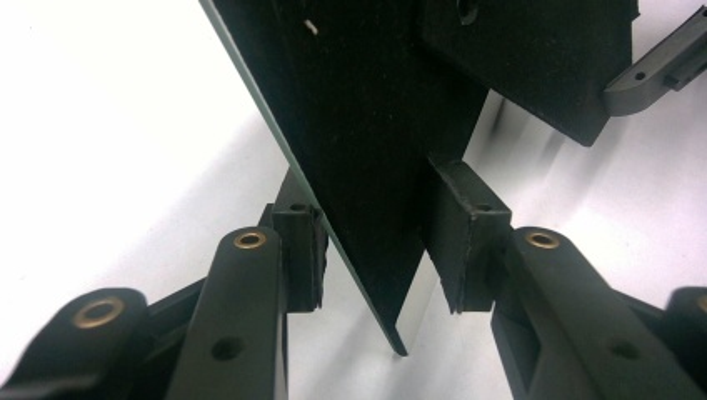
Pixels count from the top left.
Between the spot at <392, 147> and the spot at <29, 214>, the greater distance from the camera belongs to the spot at <29, 214>.
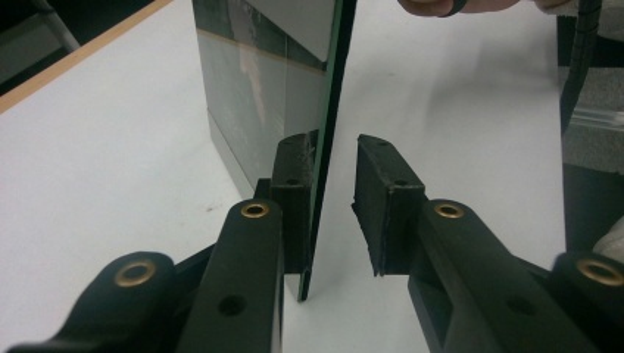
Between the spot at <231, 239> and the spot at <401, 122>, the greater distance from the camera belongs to the spot at <401, 122>.
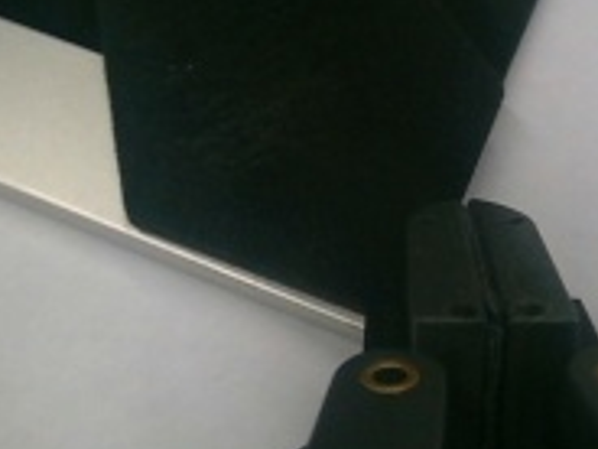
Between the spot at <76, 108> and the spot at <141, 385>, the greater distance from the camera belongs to the spot at <76, 108>.
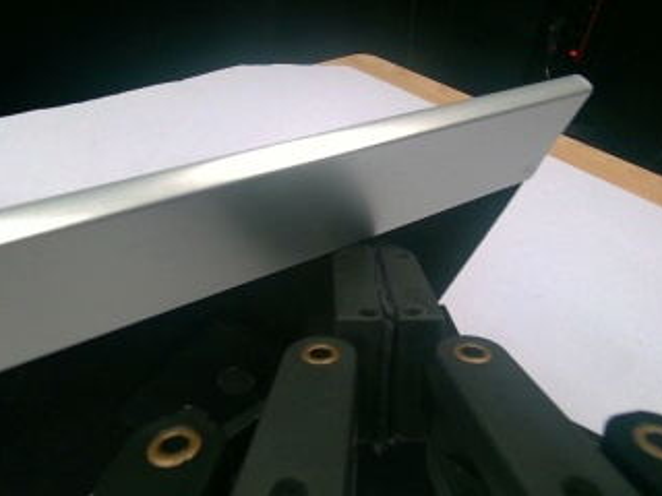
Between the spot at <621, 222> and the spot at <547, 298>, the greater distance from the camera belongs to the spot at <621, 222>.
